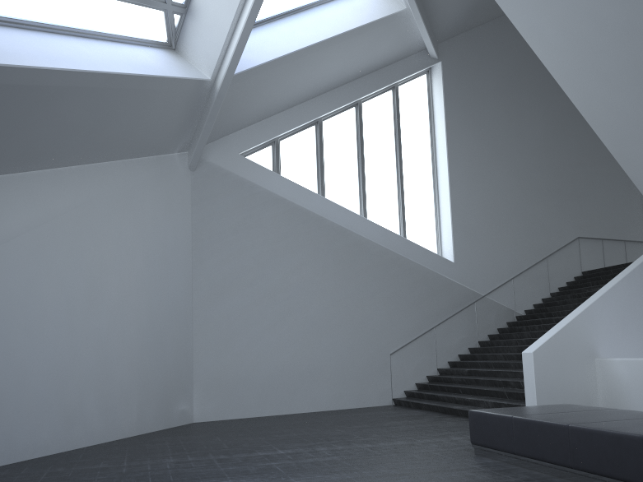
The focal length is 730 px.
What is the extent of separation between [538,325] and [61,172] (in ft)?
39.5

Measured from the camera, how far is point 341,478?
26.7 feet

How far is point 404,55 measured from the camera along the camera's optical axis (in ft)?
66.2

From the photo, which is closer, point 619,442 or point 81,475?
point 619,442

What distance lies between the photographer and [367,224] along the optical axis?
61.8 feet

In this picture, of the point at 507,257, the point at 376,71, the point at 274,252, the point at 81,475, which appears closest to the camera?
the point at 81,475

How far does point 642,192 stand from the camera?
15475 mm

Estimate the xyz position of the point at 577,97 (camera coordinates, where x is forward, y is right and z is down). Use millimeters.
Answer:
(13986, 4950, -2777)

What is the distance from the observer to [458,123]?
20974 millimetres

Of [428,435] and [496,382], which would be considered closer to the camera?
[428,435]

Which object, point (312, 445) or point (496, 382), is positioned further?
point (496, 382)

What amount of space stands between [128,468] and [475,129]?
15019mm

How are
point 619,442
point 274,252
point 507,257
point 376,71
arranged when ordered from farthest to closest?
point 507,257
point 376,71
point 274,252
point 619,442

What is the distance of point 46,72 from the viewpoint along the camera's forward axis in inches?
406

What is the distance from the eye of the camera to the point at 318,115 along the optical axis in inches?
731

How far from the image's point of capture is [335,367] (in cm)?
1775

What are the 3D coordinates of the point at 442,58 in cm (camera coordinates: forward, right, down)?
(2105, 350, -528)

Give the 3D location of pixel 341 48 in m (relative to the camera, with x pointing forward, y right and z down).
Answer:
(17.56, 0.48, -4.64)

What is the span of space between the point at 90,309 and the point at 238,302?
15.1 ft

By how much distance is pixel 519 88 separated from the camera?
22.5 metres

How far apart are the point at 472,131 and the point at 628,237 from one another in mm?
7220

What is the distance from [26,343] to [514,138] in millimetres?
15794

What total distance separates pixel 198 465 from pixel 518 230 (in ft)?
47.7
